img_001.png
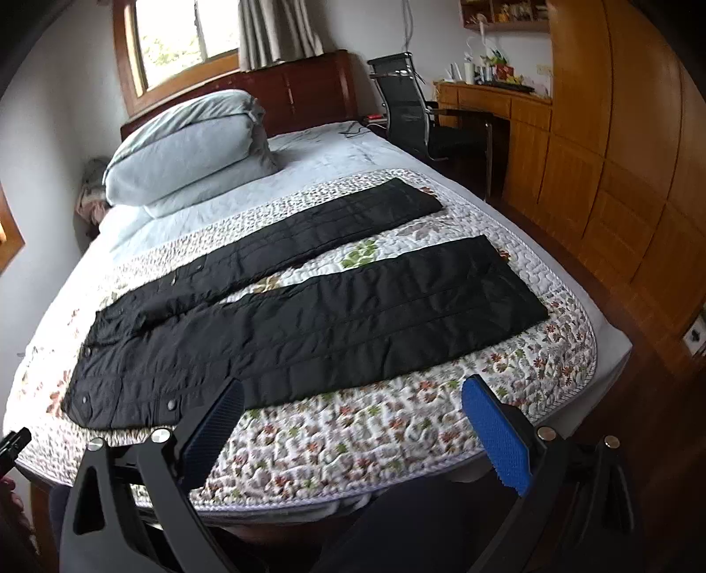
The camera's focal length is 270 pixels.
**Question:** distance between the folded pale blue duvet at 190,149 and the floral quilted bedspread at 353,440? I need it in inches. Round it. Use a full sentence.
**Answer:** The estimated distance from the floral quilted bedspread at 353,440 to the folded pale blue duvet at 190,149 is 44 inches.

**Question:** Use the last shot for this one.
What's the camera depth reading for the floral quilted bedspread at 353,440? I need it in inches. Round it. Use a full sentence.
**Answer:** Looking through the camera, the floral quilted bedspread at 353,440 is about 11 inches away.

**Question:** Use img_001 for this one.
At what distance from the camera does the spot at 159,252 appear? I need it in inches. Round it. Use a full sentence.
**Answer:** Looking through the camera, the spot at 159,252 is about 29 inches away.

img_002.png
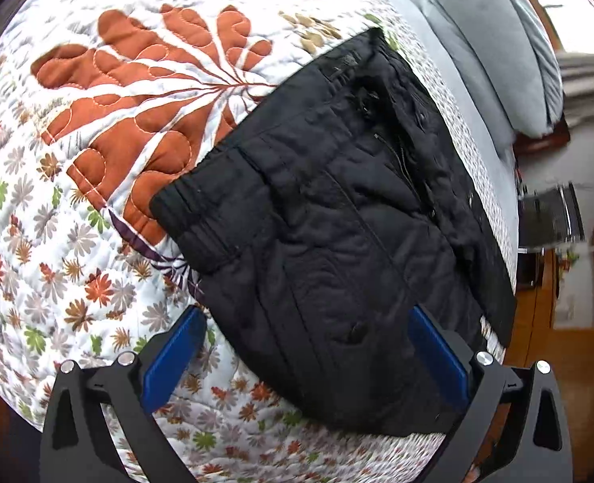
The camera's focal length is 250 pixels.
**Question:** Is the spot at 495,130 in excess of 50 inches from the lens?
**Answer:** no

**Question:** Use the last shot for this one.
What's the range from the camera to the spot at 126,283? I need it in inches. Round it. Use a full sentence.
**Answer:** The z-distance from the camera to the spot at 126,283 is 3 inches.

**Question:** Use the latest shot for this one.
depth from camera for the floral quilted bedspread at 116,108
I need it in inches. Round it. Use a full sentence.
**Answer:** In camera coordinates, the floral quilted bedspread at 116,108 has a depth of 3 inches.

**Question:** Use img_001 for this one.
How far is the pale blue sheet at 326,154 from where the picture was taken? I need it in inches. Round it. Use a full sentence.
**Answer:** The range from the camera to the pale blue sheet at 326,154 is 42 inches.

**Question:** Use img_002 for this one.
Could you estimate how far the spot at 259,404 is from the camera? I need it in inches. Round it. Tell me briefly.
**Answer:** The camera depth at the spot at 259,404 is 5 inches.

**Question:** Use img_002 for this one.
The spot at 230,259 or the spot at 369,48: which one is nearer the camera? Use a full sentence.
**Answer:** In the depth comparison of the spot at 230,259 and the spot at 369,48, the closer one is the spot at 230,259.

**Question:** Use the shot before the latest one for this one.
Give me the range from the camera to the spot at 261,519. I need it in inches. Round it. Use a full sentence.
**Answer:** The spot at 261,519 has a depth from the camera of 10 inches.

